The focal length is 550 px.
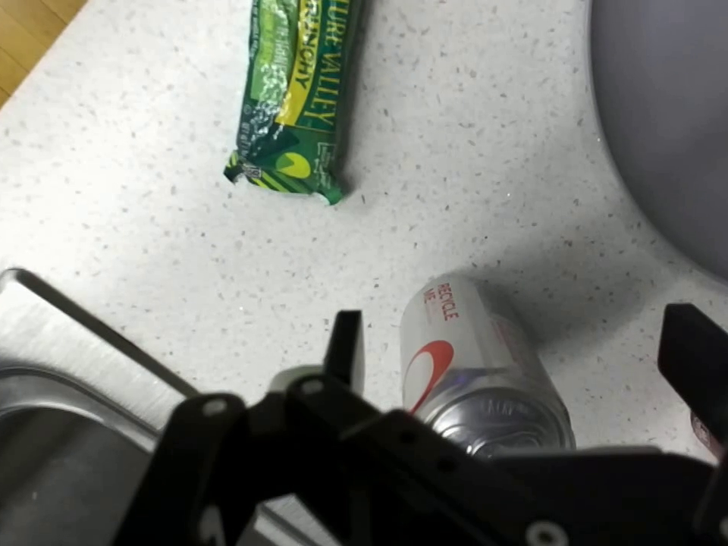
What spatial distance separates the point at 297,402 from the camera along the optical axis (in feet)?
0.360

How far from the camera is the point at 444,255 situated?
26.5 centimetres

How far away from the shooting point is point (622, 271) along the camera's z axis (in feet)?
0.869

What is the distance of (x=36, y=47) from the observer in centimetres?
106.1

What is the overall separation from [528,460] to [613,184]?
19.8 cm

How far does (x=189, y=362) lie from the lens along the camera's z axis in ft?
0.941

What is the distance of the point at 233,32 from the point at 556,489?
0.721 feet

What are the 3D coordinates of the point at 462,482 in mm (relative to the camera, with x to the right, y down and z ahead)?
(14, 30, 78)

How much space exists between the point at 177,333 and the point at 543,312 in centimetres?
18.2

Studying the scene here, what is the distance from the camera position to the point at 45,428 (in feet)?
1.355

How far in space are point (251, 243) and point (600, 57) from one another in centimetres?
17.4

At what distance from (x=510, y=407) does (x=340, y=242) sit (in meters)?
0.123

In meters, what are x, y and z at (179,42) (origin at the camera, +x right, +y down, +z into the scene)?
(-0.077, -0.097, 0.238)

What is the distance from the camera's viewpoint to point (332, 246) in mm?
265

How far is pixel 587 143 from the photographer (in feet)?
0.807

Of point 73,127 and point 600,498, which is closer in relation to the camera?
point 600,498

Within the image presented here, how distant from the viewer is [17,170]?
0.846 feet

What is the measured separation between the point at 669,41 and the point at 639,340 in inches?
5.68

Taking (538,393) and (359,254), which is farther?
(359,254)

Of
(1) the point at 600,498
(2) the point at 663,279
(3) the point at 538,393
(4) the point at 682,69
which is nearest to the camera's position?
(1) the point at 600,498

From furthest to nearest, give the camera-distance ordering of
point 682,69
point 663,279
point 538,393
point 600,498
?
1. point 663,279
2. point 682,69
3. point 538,393
4. point 600,498

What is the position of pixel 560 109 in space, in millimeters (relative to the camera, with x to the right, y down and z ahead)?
(88, -73, 242)
